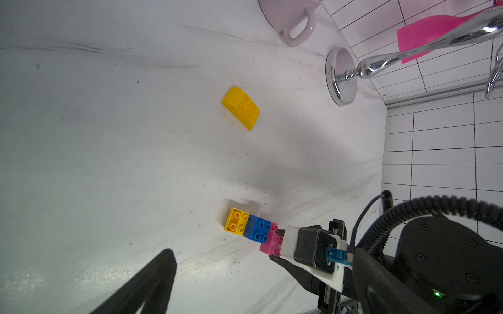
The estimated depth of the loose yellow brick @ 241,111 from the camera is 0.28 meters.
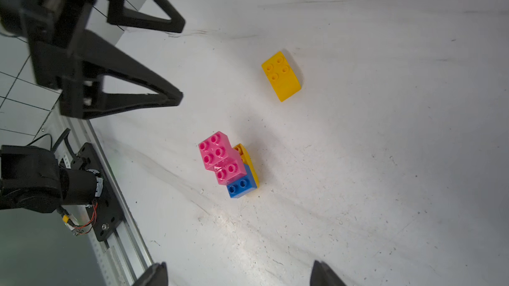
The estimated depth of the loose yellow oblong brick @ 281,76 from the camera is 0.28 meters.
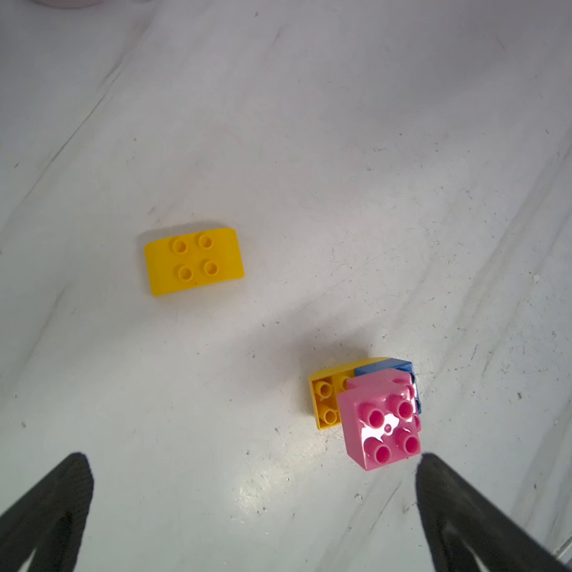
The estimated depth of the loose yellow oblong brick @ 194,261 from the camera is 0.20 meters.
